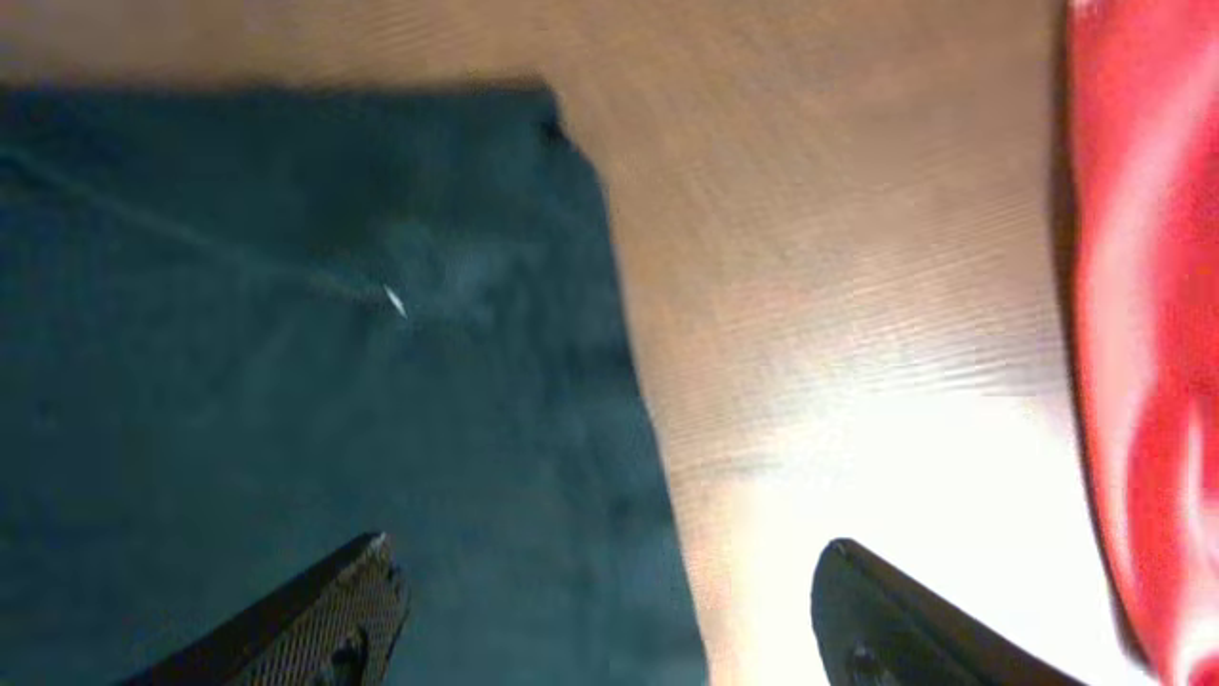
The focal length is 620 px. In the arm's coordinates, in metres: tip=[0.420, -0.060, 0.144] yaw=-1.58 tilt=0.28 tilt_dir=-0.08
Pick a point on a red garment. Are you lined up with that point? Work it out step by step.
Red garment: at (1145, 40)
Going straight down, the gripper lands at: (598, 371)
Offset right in the image ≈ 0.187 m
Offset up in the image ≈ 0.119 m
Image right, in the arm's axes = (cos(yaw), sin(yaw)) = (cos(-1.58), sin(-1.58)) = (-0.009, -1.000)
Image up, in the arm's axes = (-sin(yaw), cos(yaw)) = (1.000, -0.009)
Move = offset right · image right + offset up · image up = 0.187 · (-0.009, -1.000) + 0.119 · (1.000, -0.009) = (0.117, -0.188) m
New position = tip + move = (0.420, -0.060) + (0.117, -0.188) = (0.537, -0.248) m
Length of the move = √(0.117² + (-0.188)²) = 0.221 m
Lined up (within 0.02 m)? 0.221 ≥ 0.02, so no
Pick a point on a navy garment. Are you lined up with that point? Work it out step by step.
Navy garment: at (315, 353)
Going straight down, the gripper lands at: (598, 371)
Offset right in the image ≈ -0.112 m
Offset up in the image ≈ 0.007 m
Image right, in the arm's axes = (cos(yaw), sin(yaw)) = (cos(-1.58), sin(-1.58)) = (-0.009, -1.000)
Image up, in the arm's axes = (-sin(yaw), cos(yaw)) = (1.000, -0.009)
Move = offset right · image right + offset up · image up = -0.112 · (-0.009, -1.000) + 0.007 · (1.000, -0.009) = (0.008, 0.112) m
New position = tip + move = (0.420, -0.060) + (0.008, 0.112) = (0.428, 0.052) m
Length of the move = √(0.008² + 0.112²) = 0.112 m
Lined up (within 0.02 m)? 0.112 ≥ 0.02, so no
